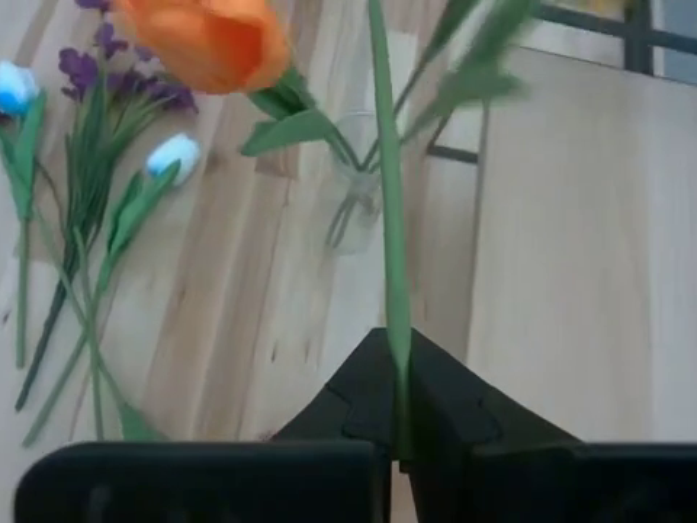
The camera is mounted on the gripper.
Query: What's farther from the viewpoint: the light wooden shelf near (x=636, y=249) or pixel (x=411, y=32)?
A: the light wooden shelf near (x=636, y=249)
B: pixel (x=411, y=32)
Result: B
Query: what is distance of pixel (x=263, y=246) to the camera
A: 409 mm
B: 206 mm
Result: A
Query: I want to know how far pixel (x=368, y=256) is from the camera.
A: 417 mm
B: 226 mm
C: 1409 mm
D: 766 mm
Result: A
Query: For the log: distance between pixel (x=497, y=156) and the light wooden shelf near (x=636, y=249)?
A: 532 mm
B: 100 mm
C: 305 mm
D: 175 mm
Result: B
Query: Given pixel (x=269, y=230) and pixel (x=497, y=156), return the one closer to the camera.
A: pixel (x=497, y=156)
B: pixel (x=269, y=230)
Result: A
